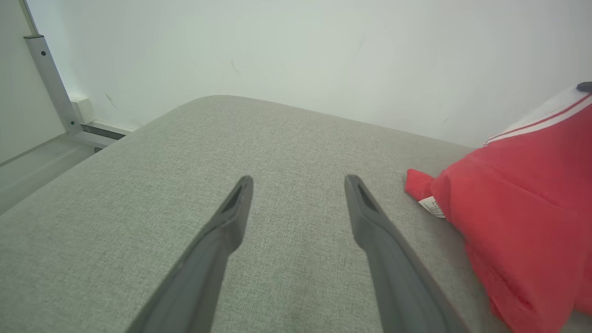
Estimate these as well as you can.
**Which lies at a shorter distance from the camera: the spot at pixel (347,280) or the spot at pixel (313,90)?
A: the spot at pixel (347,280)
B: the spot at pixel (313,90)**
A

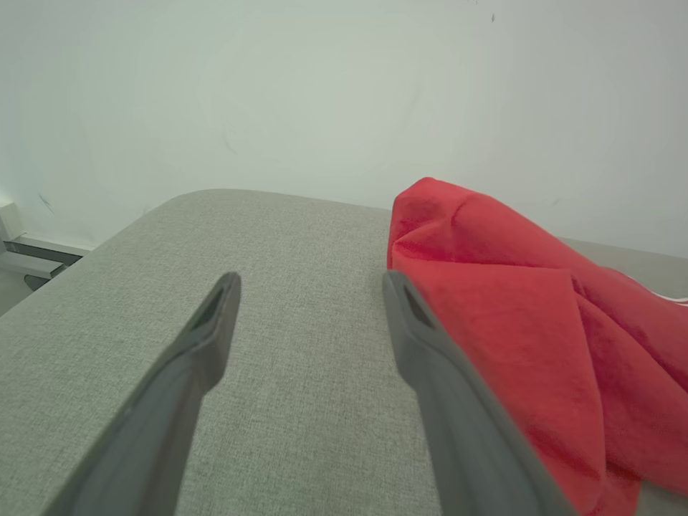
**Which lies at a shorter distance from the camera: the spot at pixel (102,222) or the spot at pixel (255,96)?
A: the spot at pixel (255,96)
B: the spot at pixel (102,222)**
A

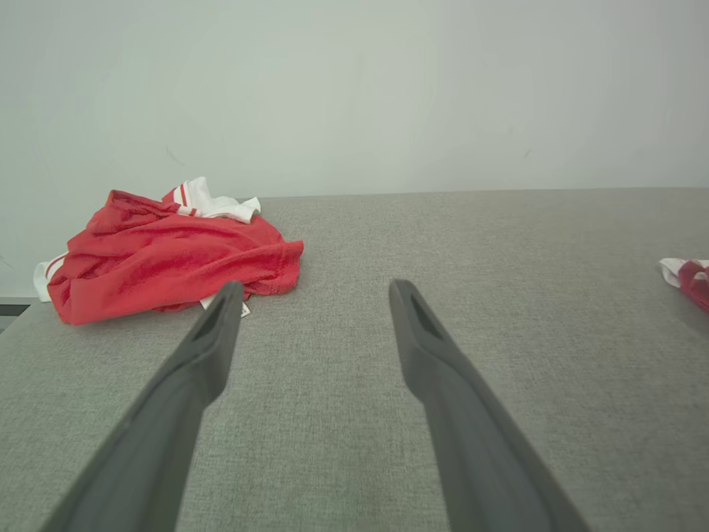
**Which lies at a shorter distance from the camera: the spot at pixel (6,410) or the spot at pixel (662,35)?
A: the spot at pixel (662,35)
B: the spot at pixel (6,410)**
B

